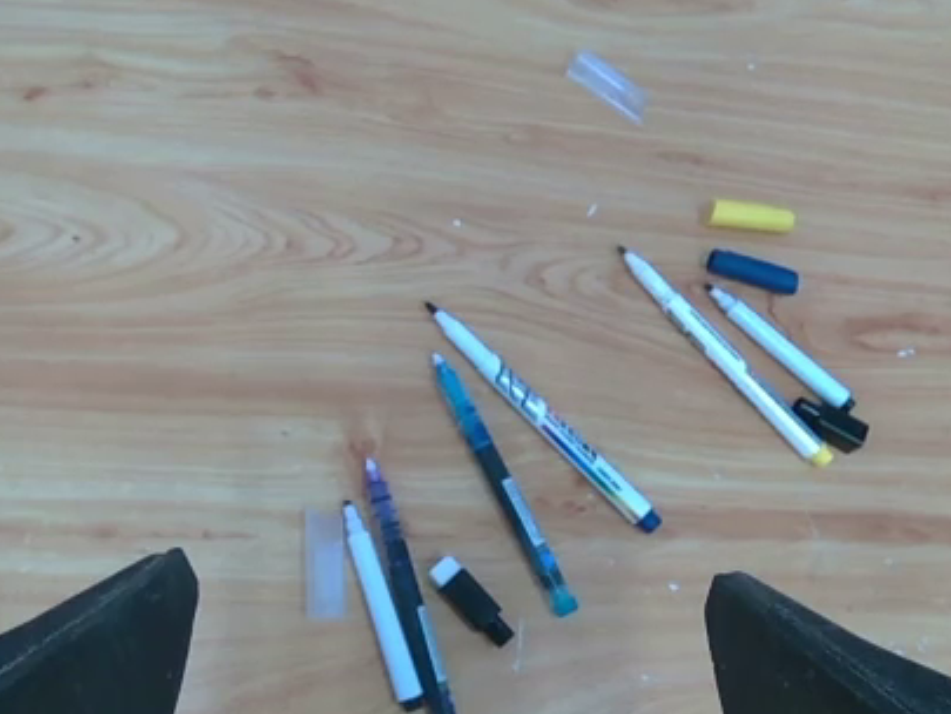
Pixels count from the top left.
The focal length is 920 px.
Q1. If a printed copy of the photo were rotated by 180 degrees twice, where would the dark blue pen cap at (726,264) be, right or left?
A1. Right.

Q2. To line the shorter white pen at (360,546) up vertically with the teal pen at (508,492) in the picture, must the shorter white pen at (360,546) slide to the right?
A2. Yes.

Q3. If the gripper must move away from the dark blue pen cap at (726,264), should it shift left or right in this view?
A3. Left.

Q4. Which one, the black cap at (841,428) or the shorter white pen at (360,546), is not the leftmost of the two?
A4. The black cap.

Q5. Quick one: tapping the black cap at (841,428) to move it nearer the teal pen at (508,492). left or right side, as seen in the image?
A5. Right.

